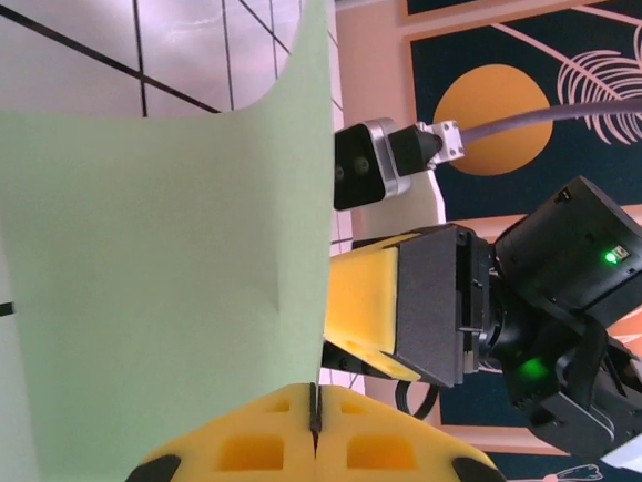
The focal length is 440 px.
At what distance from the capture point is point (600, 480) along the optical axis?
65.1 centimetres

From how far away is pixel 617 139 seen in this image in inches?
26.67

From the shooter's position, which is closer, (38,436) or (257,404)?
(257,404)

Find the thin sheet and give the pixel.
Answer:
[158,279]

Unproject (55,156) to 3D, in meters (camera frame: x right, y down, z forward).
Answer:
(-0.100, -0.032, 0.162)

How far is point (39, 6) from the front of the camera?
0.160 metres

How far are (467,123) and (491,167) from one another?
0.083 meters

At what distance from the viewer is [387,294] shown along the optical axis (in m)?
0.145

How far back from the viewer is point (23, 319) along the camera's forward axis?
0.472ft

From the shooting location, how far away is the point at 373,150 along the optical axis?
222 mm

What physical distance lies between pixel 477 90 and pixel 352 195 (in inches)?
22.98

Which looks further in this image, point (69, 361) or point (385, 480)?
point (69, 361)

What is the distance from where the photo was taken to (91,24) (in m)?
0.184

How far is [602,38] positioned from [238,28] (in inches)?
24.48

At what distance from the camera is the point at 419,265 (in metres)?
0.155

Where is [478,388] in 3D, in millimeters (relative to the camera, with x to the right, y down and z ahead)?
(261, 245, 727)

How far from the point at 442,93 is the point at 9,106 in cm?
69.6

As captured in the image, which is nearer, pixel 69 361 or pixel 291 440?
pixel 291 440
